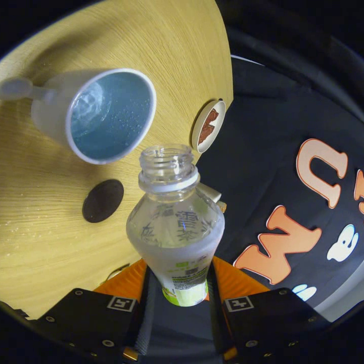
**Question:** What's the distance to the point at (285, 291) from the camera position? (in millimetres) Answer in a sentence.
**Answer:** Seen from the camera, the point at (285, 291) lies at a depth of 59 millimetres.

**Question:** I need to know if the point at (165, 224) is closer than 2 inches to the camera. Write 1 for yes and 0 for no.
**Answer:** 0

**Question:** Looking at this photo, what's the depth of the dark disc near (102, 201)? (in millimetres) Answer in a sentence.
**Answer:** From the viewpoint of this photo, the dark disc near (102, 201) is 293 millimetres away.

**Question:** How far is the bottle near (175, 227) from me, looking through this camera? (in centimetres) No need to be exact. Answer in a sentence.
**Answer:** The bottle near (175, 227) has a depth from the camera of 8 centimetres.

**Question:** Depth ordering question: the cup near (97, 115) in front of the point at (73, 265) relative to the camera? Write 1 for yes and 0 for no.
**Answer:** 1

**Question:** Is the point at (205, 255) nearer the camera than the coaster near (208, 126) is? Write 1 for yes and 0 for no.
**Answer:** 1

